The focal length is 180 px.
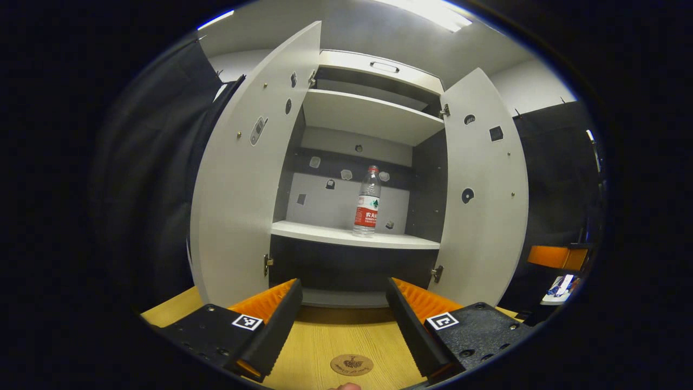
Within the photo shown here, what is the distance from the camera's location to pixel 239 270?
0.209m

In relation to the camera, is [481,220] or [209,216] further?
[481,220]

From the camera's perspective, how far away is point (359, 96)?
1.500 ft

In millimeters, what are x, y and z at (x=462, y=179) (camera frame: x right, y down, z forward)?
(321, -56, 396)

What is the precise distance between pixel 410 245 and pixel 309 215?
0.398m

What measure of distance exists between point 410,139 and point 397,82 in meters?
0.280

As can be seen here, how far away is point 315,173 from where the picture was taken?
667 millimetres

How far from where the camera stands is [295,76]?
0.959ft

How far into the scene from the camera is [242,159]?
0.651ft

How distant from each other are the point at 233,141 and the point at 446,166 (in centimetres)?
55.8

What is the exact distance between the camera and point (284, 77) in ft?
0.780

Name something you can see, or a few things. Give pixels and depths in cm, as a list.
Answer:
- cabinet [357, 116]: 55.5 cm

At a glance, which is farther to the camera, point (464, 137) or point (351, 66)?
point (351, 66)

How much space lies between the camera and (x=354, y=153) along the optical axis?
2.281ft

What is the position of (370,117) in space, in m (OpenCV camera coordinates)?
(0.089, -0.320, 0.554)

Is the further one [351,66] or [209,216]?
[351,66]

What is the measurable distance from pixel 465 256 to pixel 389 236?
30.1cm

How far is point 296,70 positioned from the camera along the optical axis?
276mm
